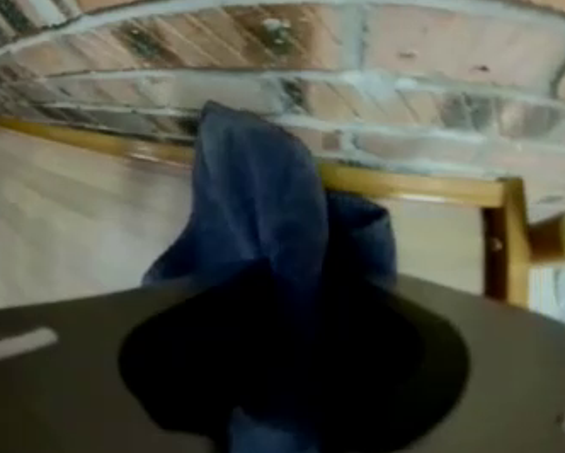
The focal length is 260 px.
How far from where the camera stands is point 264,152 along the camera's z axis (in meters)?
0.105

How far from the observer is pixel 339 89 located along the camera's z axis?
0.147 metres

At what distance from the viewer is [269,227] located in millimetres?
101

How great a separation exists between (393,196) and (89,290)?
0.182 metres

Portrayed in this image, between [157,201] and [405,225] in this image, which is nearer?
[405,225]

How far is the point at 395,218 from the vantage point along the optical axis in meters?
0.115

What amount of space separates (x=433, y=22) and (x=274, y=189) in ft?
0.350

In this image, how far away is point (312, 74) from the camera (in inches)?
5.44

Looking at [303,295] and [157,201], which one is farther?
[157,201]

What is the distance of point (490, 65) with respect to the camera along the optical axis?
9.4 centimetres

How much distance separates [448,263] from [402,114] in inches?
4.30

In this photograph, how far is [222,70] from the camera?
5.97 inches

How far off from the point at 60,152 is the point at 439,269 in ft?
0.901

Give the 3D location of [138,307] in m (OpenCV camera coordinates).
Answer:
(-0.035, 0.021, 0.062)

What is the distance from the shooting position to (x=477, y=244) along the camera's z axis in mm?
104

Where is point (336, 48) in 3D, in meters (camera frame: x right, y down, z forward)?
(0.029, -0.093, 0.113)

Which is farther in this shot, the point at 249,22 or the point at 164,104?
the point at 164,104

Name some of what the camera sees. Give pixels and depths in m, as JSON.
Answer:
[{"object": "blue cloth", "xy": [259, 210], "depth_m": 0.103}]
